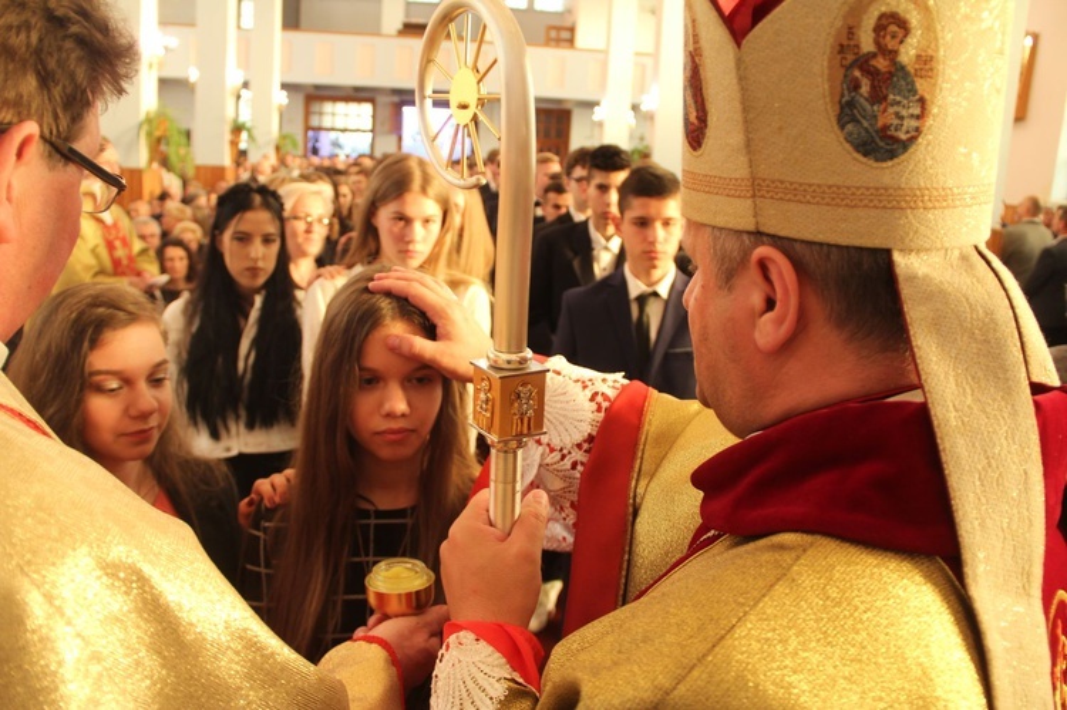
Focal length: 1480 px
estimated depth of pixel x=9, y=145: 4.3 ft
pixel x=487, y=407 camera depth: 4.6 ft
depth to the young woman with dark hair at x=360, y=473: 6.8 ft
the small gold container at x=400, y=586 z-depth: 5.2 ft
